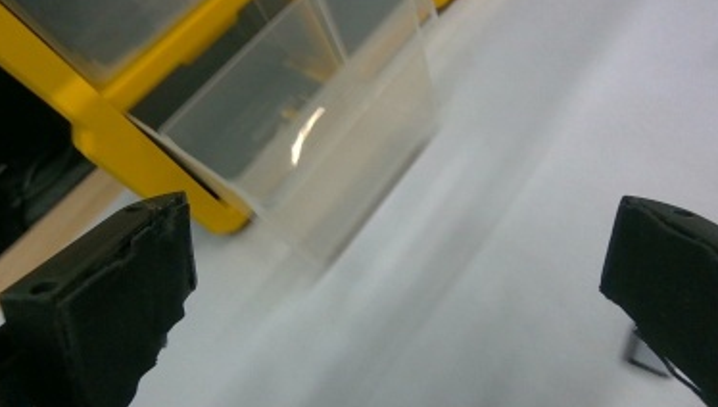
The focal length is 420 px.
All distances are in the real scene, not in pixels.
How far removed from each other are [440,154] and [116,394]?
21.9 cm

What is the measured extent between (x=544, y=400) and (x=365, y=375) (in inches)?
3.10

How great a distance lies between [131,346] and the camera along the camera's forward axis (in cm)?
6.8

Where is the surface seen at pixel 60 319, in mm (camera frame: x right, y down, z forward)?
(-39, 15, 55)

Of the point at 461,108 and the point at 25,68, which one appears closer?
the point at 25,68

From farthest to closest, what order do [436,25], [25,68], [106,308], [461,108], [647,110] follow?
[436,25]
[461,108]
[647,110]
[25,68]
[106,308]

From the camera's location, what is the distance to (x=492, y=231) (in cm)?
21.9

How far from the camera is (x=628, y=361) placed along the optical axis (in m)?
0.170

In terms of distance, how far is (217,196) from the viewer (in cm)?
24.9

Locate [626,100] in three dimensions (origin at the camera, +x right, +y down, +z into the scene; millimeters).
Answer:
(152, -58, 233)

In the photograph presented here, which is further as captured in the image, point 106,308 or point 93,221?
point 93,221

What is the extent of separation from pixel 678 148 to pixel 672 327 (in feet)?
0.593

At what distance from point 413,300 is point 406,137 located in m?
0.091

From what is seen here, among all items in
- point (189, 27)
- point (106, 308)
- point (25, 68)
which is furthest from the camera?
point (189, 27)

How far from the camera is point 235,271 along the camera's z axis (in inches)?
10.26

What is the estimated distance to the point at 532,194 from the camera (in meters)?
0.222

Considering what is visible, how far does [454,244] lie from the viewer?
8.75 inches

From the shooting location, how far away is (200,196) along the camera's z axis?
0.777ft

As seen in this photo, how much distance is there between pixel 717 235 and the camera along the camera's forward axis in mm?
69

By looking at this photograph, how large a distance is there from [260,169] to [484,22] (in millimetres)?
237

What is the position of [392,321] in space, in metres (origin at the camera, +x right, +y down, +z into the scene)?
(0.017, 0.059, 0.211)

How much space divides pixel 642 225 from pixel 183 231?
0.288 ft
